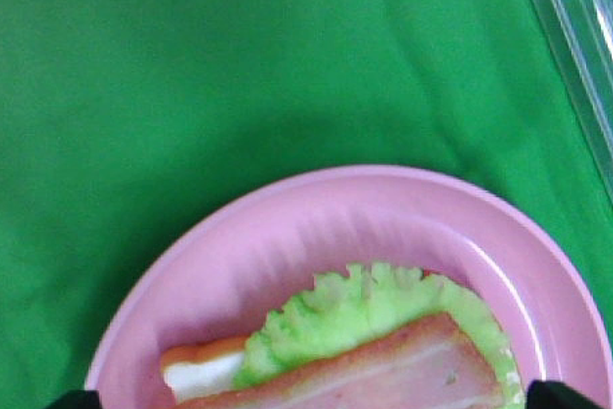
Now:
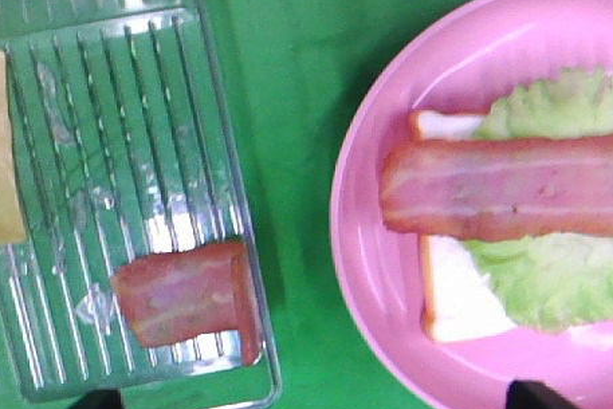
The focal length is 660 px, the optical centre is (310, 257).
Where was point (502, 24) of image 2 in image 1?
[237, 236]
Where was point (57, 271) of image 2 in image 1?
out of view
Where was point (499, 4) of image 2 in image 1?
[222, 226]
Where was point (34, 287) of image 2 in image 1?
out of view
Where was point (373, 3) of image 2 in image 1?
[81, 237]
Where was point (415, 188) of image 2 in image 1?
out of view
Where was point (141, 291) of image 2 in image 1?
out of view
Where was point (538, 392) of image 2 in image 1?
on the gripper
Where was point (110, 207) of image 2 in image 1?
out of view
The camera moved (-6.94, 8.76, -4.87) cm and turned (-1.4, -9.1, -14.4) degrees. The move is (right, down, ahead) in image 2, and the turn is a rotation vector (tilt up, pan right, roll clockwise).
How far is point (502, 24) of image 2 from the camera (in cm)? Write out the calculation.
In image 1: (237, 236)
Lens distortion: small
With the camera's turn undone = (237, 236) rotated by (1.4, 9.1, 14.4) degrees = (351, 216)
Shift in y = 216 - 24 = 192 px
Pixels from centre = 216 - 257 = -41 px
Depth = (focal length · move down - pixels from centre · move ahead) / shift = (660 · 8.76 - (-41) · (-4.87)) / 192 = (5781.6 - 199.67) / 192 = 5581.93 / 192 = 29.1 cm
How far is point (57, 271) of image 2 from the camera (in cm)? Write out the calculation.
In image 1: out of view, so can't triangulate
Depth ≈ 31.4 cm
